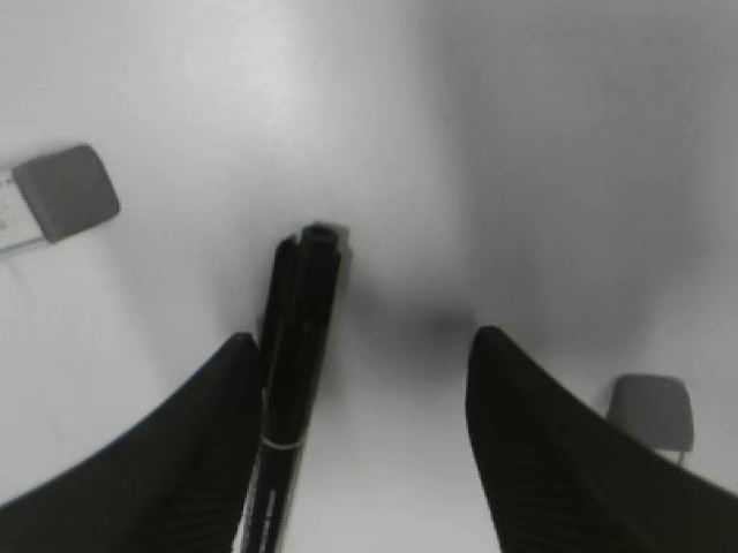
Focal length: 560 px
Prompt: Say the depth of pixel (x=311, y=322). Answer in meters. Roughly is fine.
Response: Roughly 0.12 meters from the viewpoint.

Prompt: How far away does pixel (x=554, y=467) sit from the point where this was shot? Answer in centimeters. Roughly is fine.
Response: I'd estimate 7 centimeters.

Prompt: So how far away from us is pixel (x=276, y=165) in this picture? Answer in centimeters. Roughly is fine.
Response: Roughly 11 centimeters from the viewpoint.

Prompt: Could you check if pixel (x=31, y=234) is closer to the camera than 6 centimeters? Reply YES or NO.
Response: NO

